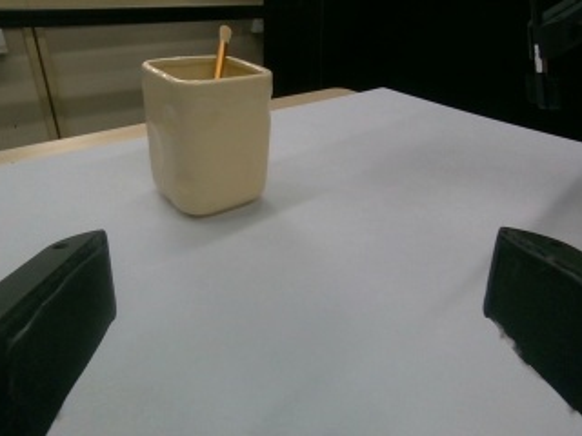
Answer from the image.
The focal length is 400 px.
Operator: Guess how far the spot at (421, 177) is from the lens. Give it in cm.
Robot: Around 42.1 centimetres.
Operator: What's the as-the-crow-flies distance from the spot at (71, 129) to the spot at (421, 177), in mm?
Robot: I get 1387 millimetres.
